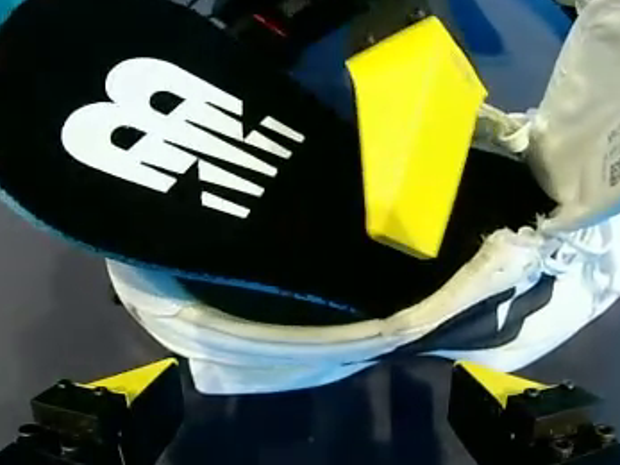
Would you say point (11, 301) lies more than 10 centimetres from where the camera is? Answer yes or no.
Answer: yes
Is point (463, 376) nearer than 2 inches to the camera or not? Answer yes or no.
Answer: no
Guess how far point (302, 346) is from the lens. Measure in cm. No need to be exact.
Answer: roughly 11 centimetres
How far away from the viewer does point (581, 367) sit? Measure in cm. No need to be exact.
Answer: roughly 18 centimetres
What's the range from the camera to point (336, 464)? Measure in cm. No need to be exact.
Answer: roughly 16 centimetres
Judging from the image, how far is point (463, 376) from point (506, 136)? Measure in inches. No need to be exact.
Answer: roughly 3 inches
